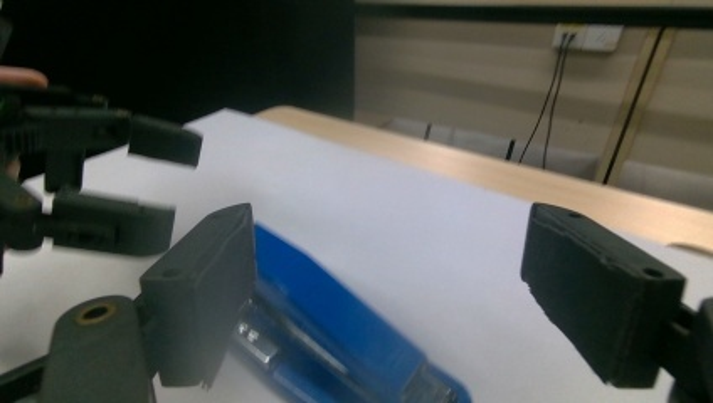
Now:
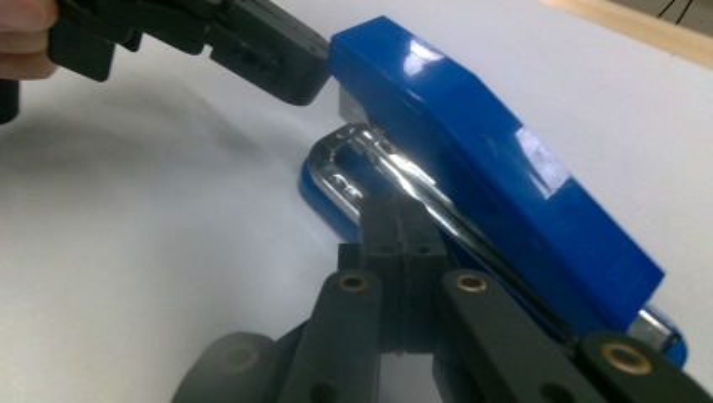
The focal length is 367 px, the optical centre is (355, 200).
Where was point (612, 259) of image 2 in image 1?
[389, 350]
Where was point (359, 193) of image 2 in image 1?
[254, 337]
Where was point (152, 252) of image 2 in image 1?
out of view
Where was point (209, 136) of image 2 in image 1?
hidden
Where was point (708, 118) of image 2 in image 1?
[503, 231]
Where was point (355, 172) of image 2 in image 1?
[252, 322]
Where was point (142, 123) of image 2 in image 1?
hidden
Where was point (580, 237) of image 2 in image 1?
[370, 340]
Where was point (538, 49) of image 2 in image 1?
[394, 200]
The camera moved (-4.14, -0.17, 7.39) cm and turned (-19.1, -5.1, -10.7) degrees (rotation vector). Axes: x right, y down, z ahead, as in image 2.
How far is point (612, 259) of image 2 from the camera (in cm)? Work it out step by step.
Match in image 1: (389, 350)
Lens distortion: small
Corrected for the turn = (389, 350) rotated by (19.1, 5.1, 10.7) degrees = (403, 228)
Disparity in x = 403 - 612 = -209 px
Pixels from centre = 403 - 355 = 48 px
Depth = (focal length * move right - pixels from centre * move ahead) / disparity = (367 * (-4.14) - 48 * 7.39) / (-209) = (-1519.38 - 354.72) / (-209) = -1874.1 / (-209) = 9.0 cm
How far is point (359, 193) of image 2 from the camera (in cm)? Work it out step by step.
Match in image 1: (254, 337)
Lens distortion: small
Corrected for the turn = (254, 337) rotated by (19.1, 5.1, 10.7) degrees = (282, 192)
Disparity in x = 282 - 359 = -77 px
Pixels from centre = 282 - 355 = -73 px
Depth = (focal length * move right - pixels from centre * move ahead) / disparity = (367 * (-4.14) - (-73) * 7.39) / (-77) = (-1519.38 - (-539.47)) / (-77) = -979.91 / (-77) = 12.7 cm
